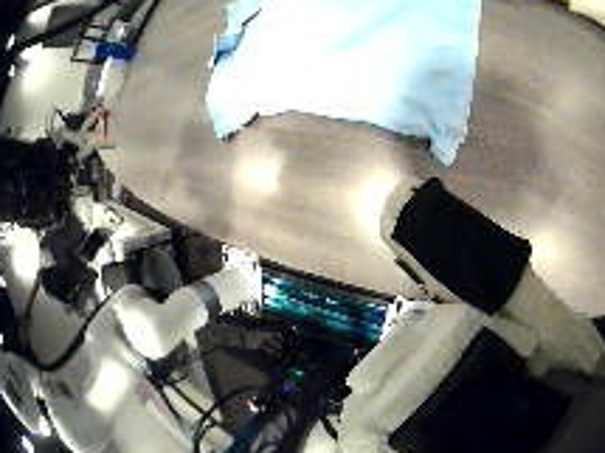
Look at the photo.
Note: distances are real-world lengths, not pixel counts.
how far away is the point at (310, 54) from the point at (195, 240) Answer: 1.859 m
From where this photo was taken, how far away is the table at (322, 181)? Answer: 0.332 m
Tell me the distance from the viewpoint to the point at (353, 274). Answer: 0.334 m
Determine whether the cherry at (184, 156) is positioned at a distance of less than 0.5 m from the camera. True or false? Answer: cherry not visible
